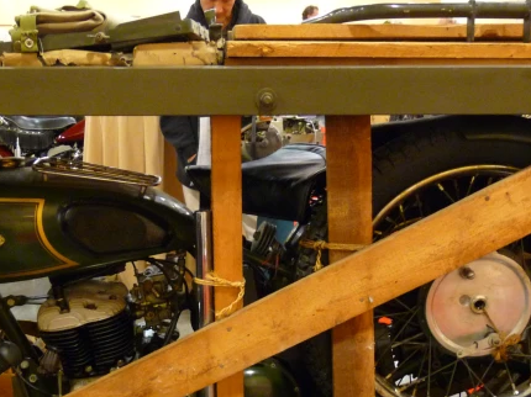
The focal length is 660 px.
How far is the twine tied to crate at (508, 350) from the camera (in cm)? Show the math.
Endpoints: (493, 359), (520, 336)
Physical size ≈ 9.1 cm
Size in pixels = √((520 − 493)² + (359 − 336)²) = 35 px
Distance from the camera = focal length × physical size / size in pixels = 660 × 9.1 / 35 = 171.6 cm
